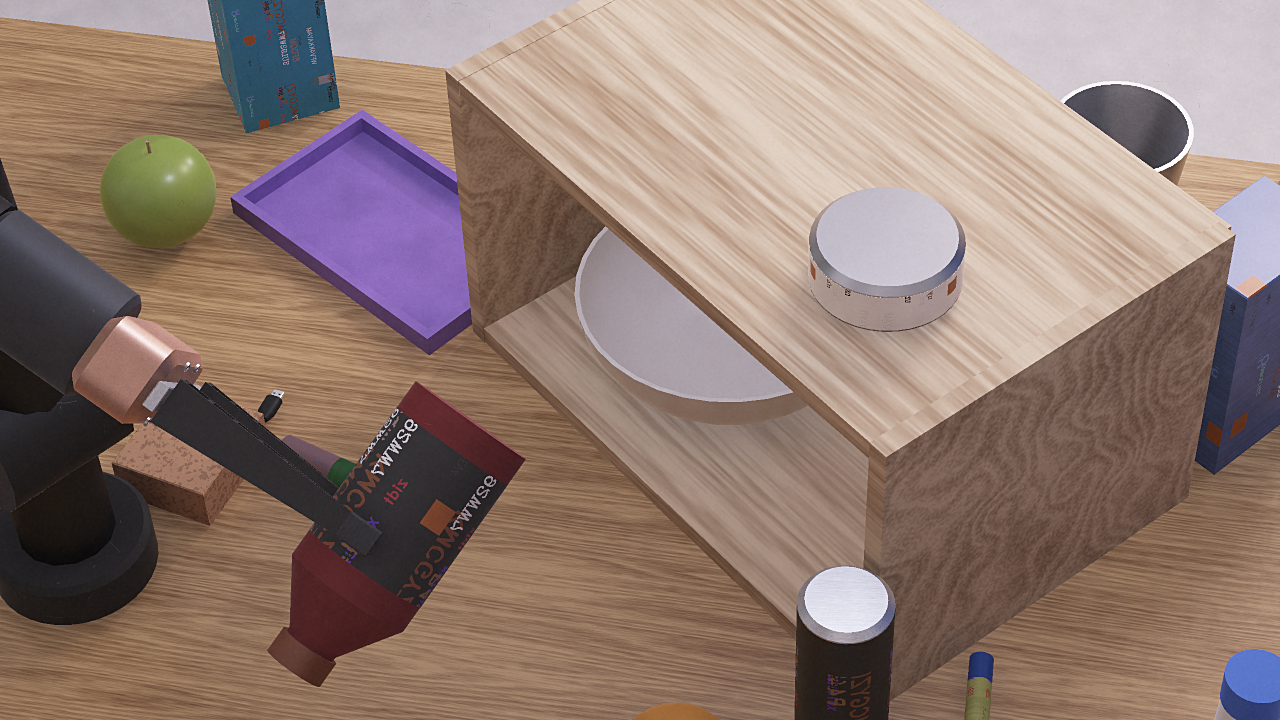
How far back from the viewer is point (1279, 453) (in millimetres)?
1702

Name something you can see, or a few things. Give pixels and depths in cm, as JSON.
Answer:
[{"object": "bottle", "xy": [419, 523], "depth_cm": 123.8}, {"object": "battery", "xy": [979, 686], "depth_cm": 156.9}]

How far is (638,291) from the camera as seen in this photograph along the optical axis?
1769mm

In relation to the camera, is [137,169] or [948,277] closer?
[948,277]

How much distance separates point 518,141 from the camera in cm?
159.4

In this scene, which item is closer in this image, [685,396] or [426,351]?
[685,396]

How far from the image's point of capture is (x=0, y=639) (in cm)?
163.1

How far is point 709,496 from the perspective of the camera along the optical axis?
167.4 centimetres

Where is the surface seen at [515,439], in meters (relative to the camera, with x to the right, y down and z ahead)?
(-0.079, 0.051, 1.728)

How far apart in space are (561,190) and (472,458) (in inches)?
20.84

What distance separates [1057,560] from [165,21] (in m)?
1.804

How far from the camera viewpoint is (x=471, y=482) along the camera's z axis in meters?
1.243

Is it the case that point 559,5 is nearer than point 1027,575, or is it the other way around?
point 1027,575

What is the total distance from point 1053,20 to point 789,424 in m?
1.503

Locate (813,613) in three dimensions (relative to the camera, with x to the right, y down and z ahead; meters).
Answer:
(0.093, 0.136, 1.458)

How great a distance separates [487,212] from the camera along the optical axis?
1.711 m

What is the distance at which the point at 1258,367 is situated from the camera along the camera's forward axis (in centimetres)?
164.3

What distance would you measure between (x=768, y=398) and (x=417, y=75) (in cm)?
46.9
